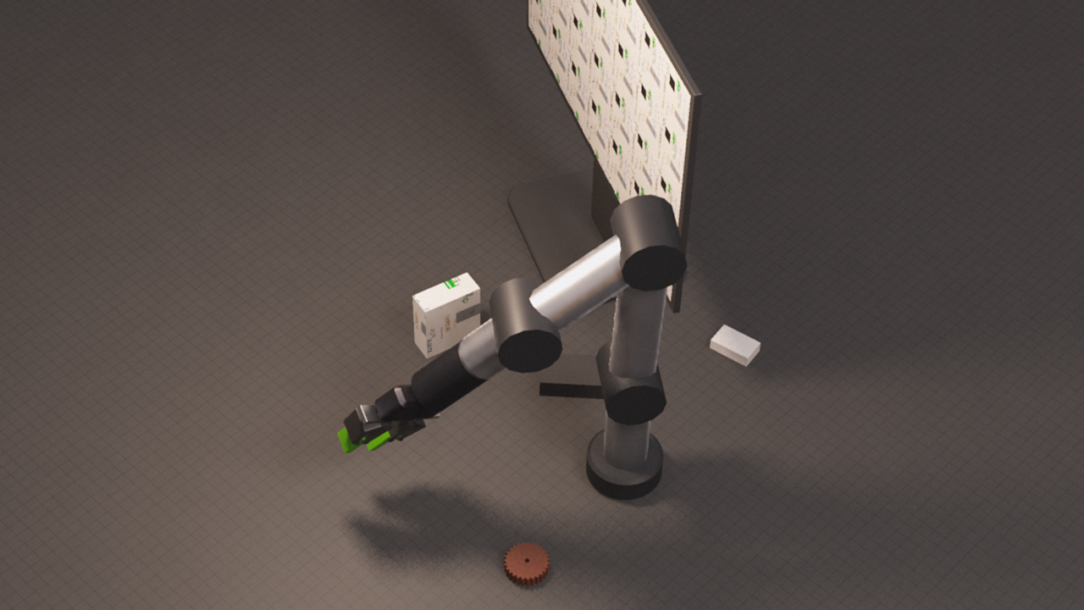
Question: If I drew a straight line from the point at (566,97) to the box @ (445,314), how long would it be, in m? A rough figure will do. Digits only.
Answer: 0.3

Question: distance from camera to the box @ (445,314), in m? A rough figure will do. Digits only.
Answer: 2.3

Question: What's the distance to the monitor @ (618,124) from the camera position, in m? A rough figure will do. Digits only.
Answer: 2.2

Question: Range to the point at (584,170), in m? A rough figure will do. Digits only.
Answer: 2.5

